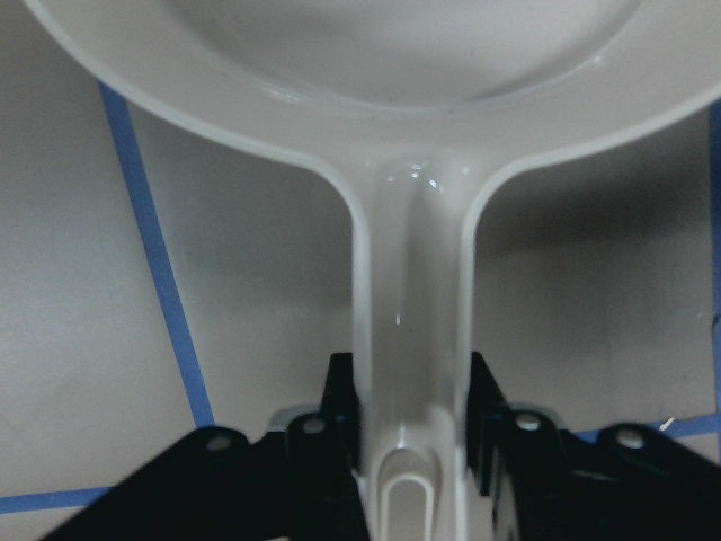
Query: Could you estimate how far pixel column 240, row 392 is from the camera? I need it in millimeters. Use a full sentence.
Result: Pixel column 240, row 392 lies at roughly 250 mm from the camera.
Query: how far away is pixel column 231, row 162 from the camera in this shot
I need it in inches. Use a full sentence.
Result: Along the camera's viewing axis, pixel column 231, row 162 is 9.1 in out.
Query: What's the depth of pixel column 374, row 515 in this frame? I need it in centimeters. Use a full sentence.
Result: Looking through the camera, pixel column 374, row 515 is about 13.9 cm away.
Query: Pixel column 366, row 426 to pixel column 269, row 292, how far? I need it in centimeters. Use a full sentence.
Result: The actual distance between pixel column 366, row 426 and pixel column 269, row 292 is close to 11.6 cm.
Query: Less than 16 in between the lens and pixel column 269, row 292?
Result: Yep
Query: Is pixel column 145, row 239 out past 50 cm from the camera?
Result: Nope
